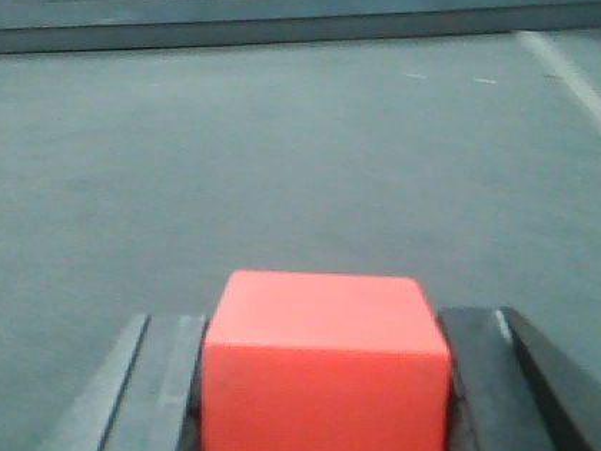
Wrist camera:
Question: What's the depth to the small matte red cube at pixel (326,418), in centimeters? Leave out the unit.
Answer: 9.7

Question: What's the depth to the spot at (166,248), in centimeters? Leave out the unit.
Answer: 63.0

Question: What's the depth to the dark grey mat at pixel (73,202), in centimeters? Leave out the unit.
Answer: 71.0

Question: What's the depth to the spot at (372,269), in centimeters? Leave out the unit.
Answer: 58.0

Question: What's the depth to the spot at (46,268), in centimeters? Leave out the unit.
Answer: 61.6

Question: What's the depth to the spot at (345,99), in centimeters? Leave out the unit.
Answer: 89.1

